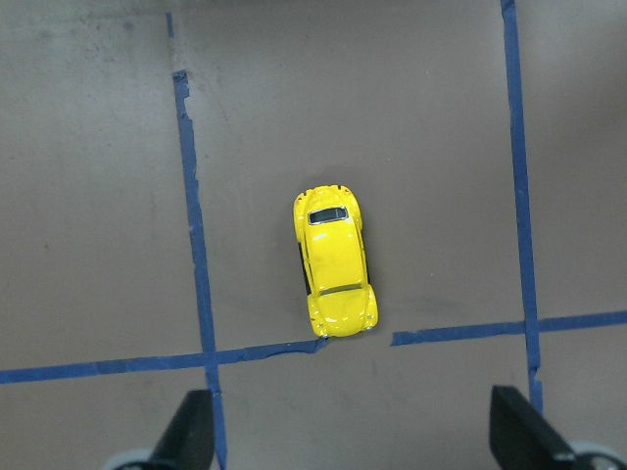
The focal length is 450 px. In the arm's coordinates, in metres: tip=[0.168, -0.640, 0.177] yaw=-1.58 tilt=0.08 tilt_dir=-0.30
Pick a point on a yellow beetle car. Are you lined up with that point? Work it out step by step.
Yellow beetle car: at (327, 215)
Where the gripper would land: (329, 317)
Gap right in the picture ~ -0.001 m
Gap up in the picture ~ 0.069 m
Picture right, in the arm's axes = (cos(yaw), sin(yaw)) = (cos(-1.58), sin(-1.58)) = (-0.009, -1.000)
Picture up, in the arm's axes = (-sin(yaw), cos(yaw)) = (1.000, -0.009)
Move = gap right * picture right + gap up * picture up = -0.001 * (-0.009, -1.000) + 0.069 * (1.000, -0.009) = (0.069, 0.000) m
Target = tip + move = (0.168, -0.640) + (0.069, 0.000) = (0.237, -0.640) m
Distance to move = sqrt(0.069**2 + 0.000**2) = 0.069 m
Lined up (within 0.02 m)? 0.069 >= 0.02, so no
